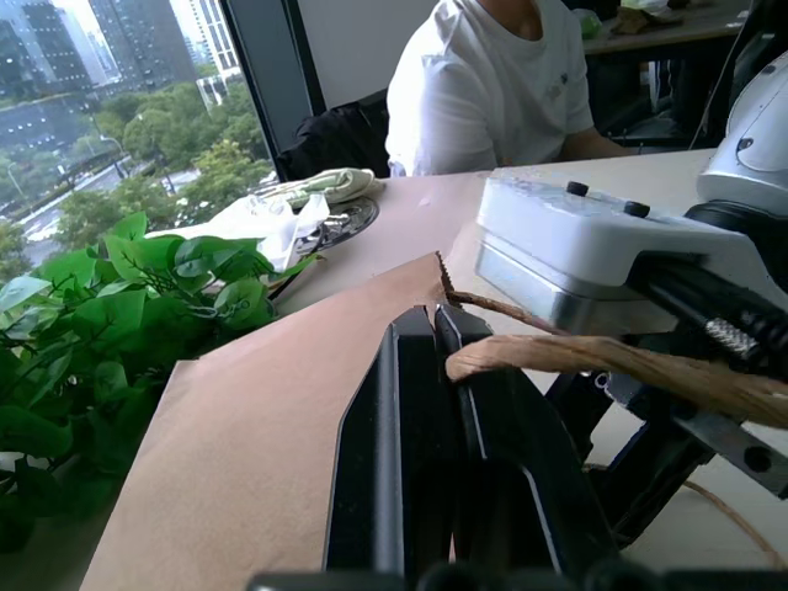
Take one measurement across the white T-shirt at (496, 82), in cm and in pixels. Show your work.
True span ~ 36.6 cm
Endpoints: (390, 91), (586, 76)
Span in the image = sqrt((586 - 390)**2 + (91 - 76)**2) = 197 px
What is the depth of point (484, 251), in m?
0.137
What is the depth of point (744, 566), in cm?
18.5
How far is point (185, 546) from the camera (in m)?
0.137
